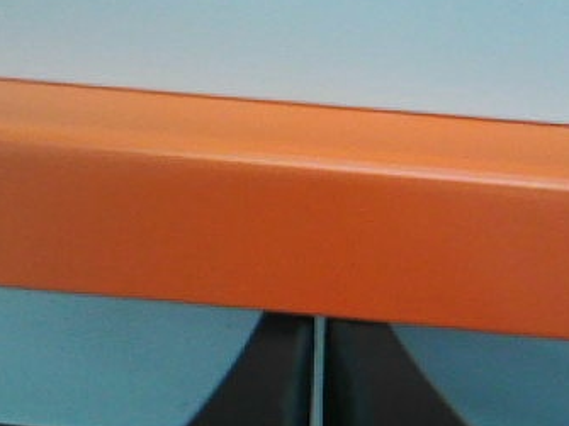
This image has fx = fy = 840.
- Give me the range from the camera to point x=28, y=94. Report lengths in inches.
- Roughly 4.7 in
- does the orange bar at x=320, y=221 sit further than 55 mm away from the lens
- Yes
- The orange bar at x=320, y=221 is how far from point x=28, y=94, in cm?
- Roughly 4.7 cm
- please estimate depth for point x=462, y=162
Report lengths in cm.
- Roughly 10.2 cm
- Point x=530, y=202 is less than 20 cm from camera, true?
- Yes
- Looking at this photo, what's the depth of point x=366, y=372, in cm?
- Roughly 9.3 cm
